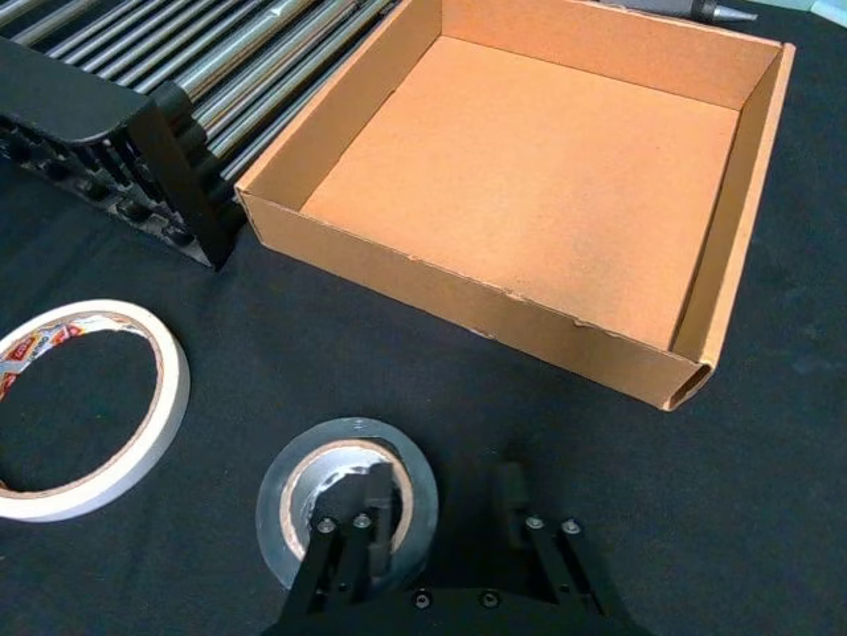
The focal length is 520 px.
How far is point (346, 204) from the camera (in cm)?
26.6
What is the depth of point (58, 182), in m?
0.283
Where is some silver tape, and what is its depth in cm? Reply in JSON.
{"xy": [285, 492], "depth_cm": 18.3}
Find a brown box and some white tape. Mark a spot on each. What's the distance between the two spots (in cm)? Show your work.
Brown box: at (463, 285), depth ≈ 20.1 cm
White tape: at (82, 404), depth ≈ 21.7 cm
Gap in the image plane ≈ 16.6 cm
Depth gap = 21.7 - 20.1 = 1.6 cm
Total distance = √(gap in the image plane² + depth gap²) = √(16.6² + 1.6²) = 16.7 cm
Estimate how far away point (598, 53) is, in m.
0.302
